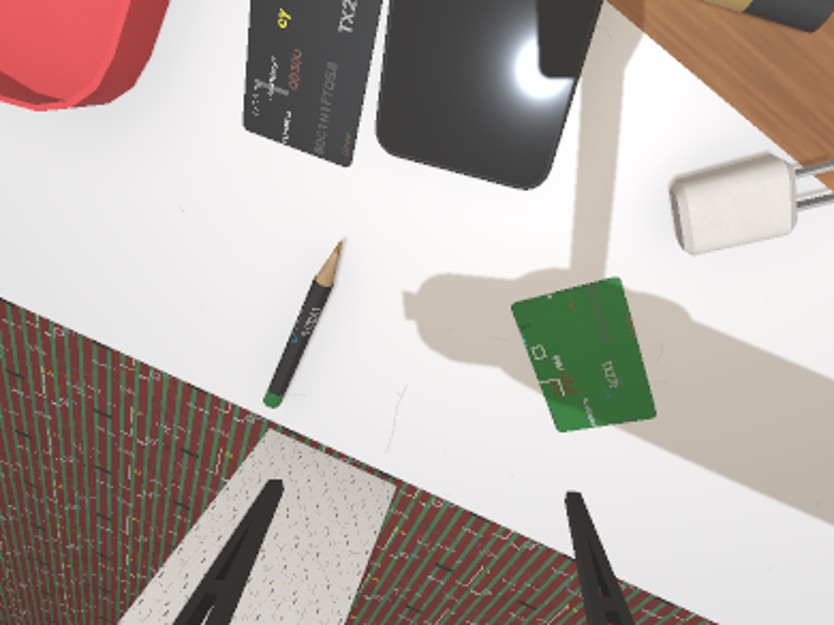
1. Which one's nearer to the gripper jaws — the pencil or the card at pixel (311, 31)?
pencil
2. Which side of the fingers is the card at pixel (587, 356) on, and how far over (millimetres)? Count left as positive.
-72
3. Could you estimate how far the charger is from the fingertips of the gripper (millimetres)?
150
4. Is the surface at (730, 431) to your left, gripper-wise? (yes/no)
No.
5. How far must I push the gripper forward so the fingertips line up with the surface at (730, 431) (millimetres)?
94
6. Give the depth of the card at pixel (587, 356) relative to the camera. Answer in millimetres.
235
